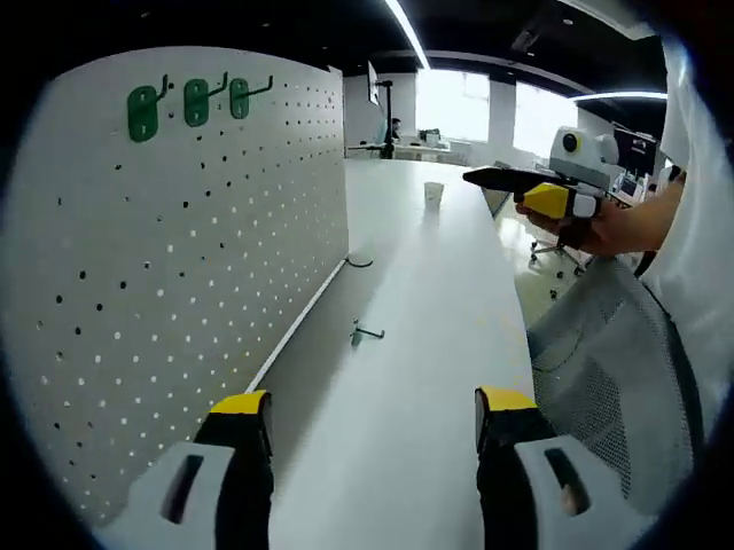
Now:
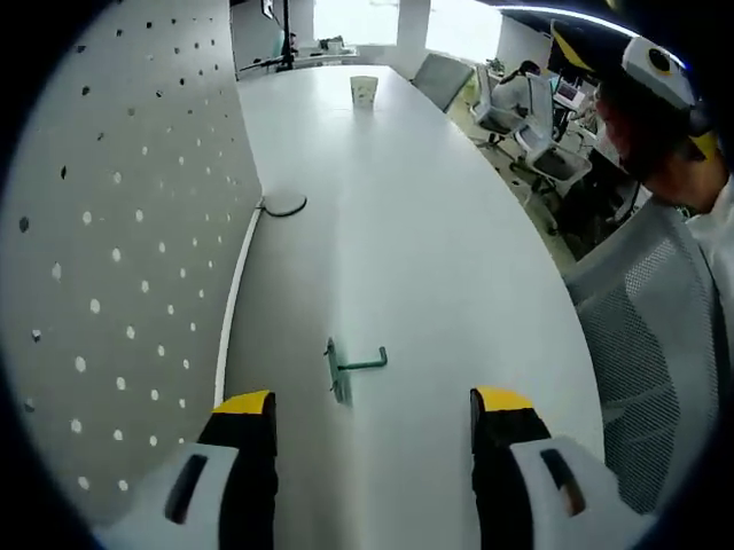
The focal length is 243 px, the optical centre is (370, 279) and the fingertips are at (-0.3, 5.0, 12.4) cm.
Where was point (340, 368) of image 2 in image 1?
[358, 330]
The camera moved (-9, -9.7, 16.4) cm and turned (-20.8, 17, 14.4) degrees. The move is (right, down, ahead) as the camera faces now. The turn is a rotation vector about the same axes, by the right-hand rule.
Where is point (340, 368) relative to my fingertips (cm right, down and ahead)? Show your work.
Same point in image 1: (358, 330)
Lens distortion: small
Corrected for the turn = (358, 330) rotated by (20.8, -17, -14.4) degrees = (286, 252)
Disparity in y = 252 - 368 = -116 px
Pixels from centre = 252 - 279 = -27 px
Depth = (focal length * move down - pixels from centre * move ahead) / disparity = (243 * (-9.7) - (-27) * 16.4) / (-116) = (-2357.1 - (-442.8)) / (-116) = -1914.3 / (-116) = 16.5 cm
Right of the camera: about -2.2 cm
Down from the camera: about 6.4 cm
From the fingertips = (right, down, depth) - fingertips = (-2.2, 6.4, 16.5) - (-0.3, 5.0, 12.4) = (-1.9, 1.4, 4.1) cm
Between the fingers? no
